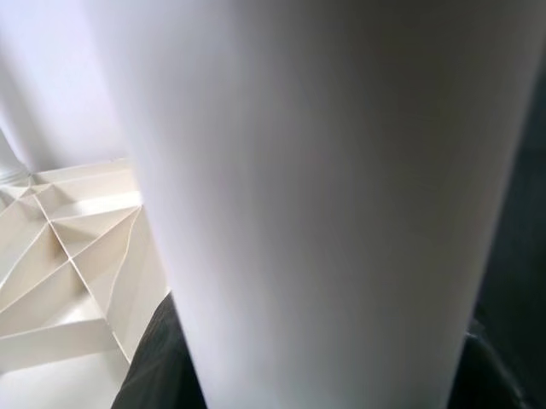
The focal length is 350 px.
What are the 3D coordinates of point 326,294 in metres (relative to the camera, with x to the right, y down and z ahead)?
(0.009, 0.017, 0.061)

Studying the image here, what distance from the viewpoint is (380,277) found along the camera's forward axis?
0.060 metres

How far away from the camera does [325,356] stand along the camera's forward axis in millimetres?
66

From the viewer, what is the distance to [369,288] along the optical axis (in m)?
0.061

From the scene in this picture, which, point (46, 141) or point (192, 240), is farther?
point (46, 141)

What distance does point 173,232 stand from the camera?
0.060 meters

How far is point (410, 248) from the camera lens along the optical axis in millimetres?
59

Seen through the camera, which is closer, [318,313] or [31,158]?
[318,313]

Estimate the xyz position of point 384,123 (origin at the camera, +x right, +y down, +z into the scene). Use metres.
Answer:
(0.017, -0.012, 0.052)

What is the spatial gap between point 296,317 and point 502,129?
0.046 m

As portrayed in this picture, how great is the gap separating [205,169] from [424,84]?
0.118 feet

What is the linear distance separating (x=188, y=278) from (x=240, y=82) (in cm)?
3.6

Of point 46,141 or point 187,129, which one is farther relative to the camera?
point 46,141

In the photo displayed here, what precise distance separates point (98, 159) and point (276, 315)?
1.825 ft

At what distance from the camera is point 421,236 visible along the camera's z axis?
0.059 meters

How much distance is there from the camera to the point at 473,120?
5.2 cm

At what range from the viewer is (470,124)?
0.052m

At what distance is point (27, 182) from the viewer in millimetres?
546

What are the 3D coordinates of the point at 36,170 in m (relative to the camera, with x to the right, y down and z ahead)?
(-0.373, -0.046, 0.543)

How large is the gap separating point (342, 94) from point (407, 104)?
0.41 inches

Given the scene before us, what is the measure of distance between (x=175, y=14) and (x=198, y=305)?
49 millimetres
